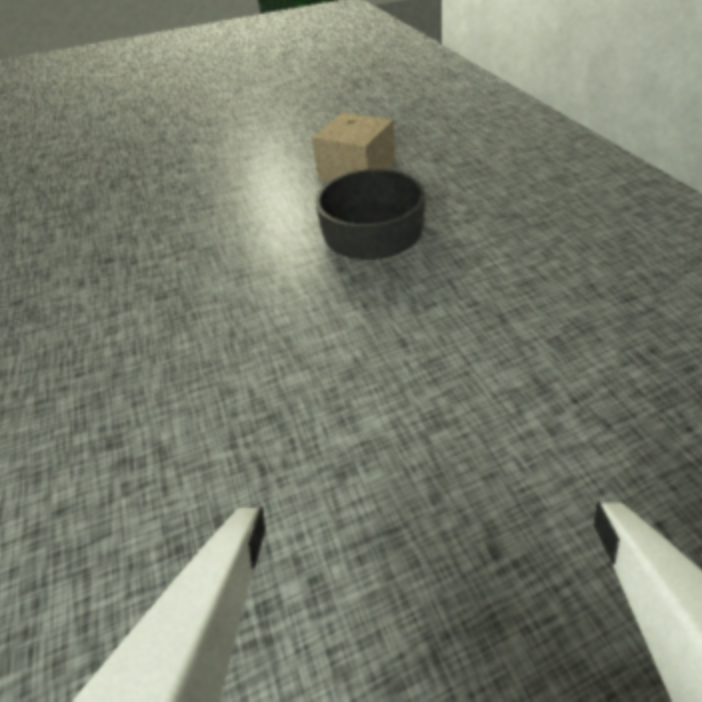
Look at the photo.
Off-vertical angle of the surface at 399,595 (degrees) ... 90
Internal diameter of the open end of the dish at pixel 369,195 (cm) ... 9
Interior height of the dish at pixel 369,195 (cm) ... 3
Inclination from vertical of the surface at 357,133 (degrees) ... 89
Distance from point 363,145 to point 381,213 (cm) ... 7
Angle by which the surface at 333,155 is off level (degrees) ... 90
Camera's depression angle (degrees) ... 46
